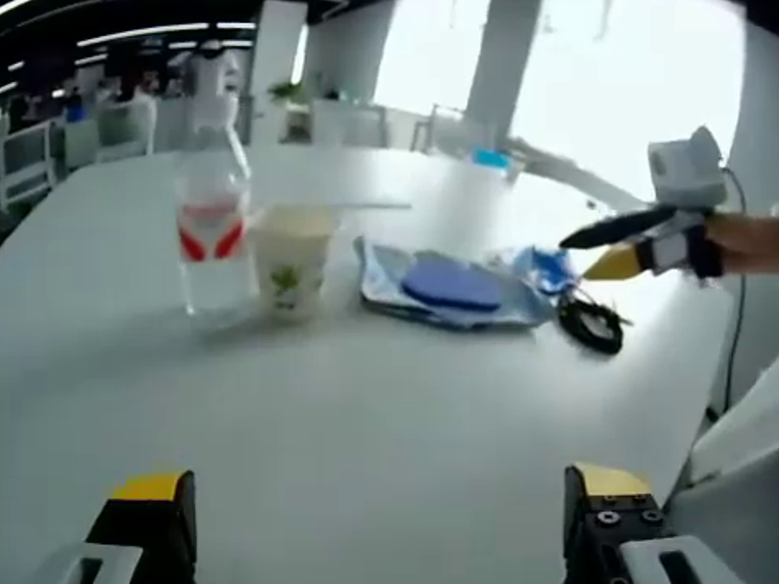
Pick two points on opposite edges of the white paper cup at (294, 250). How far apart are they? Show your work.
True size ≈ 9.5 cm
Endpoints: (294, 207), (294, 320)
Size in the image = 320 - 207 = 113 px
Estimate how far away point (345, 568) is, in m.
0.142
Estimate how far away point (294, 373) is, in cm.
24.3
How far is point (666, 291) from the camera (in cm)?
59.6
